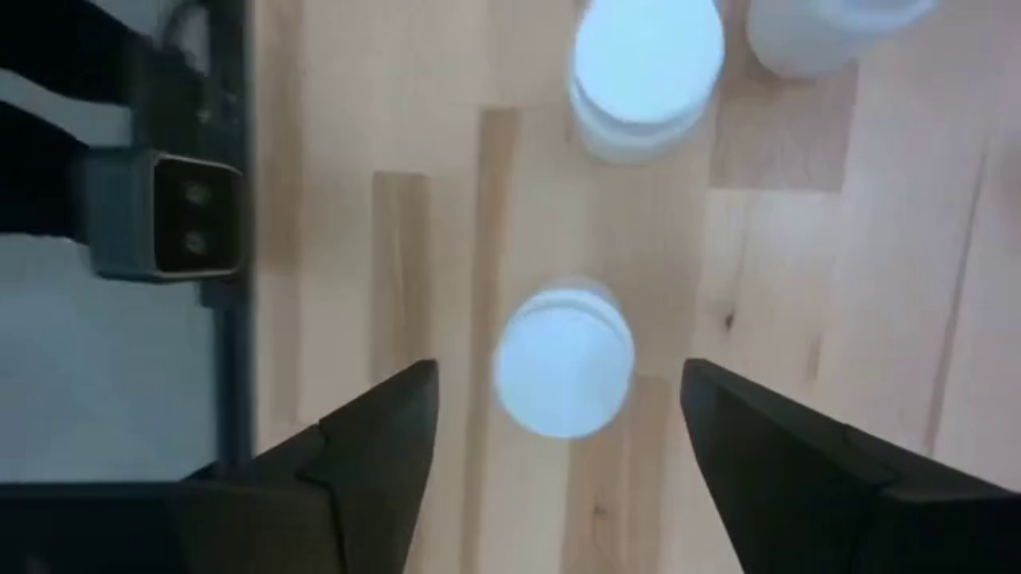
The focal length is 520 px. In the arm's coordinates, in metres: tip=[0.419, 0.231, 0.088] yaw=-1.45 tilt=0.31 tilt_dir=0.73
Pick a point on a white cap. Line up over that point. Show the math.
White cap: at (565, 351)
Going straight down, the gripper lands at: (572, 351)
Error right in the image ≈ -0.001 m
Error up in the image ≈ 0.000 m
Image right, in the arm's axes = (cos(yaw), sin(yaw)) = (cos(-1.45), sin(-1.45)) = (0.121, -0.993)
Image up, in the arm's axes = (-sin(yaw), cos(yaw)) = (0.993, 0.121)
Move = error right · image right + error up · image up = -0.001 · (0.121, -0.993) + 0.000 · (0.993, 0.121) = (0.000, 0.001) m
New position = tip + move = (0.419, 0.231) + (0.000, 0.001) = (0.419, 0.232) m
Distance to move = √(0.000² + 0.001²) = 0.001 m
Lined up before moving (within 0.02 m)? 0.001 < 0.02, so yes
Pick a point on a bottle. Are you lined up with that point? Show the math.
Bottle: at (809, 34)
Going straight down, the gripper lands at: (572, 351)
Error right in the image ≈ 0.065 m
Error up in the image ≈ 0.089 m
Image right, in the arm's axes = (cos(yaw), sin(yaw)) = (cos(-1.45), sin(-1.45)) = (0.121, -0.993)
Image up, in the arm's axes = (-sin(yaw), cos(yaw)) = (0.993, 0.121)
Move = error right · image right + error up · image up = 0.065 · (0.121, -0.993) + 0.089 · (0.993, 0.121) = (0.096, -0.054) m
New position = tip + move = (0.419, 0.231) + (0.096, -0.054) = (0.515, 0.177) m
Distance to move = √(0.096² + (-0.054)²) = 0.110 m
Lined up (within 0.02 m)? 0.110 ≥ 0.02, so no
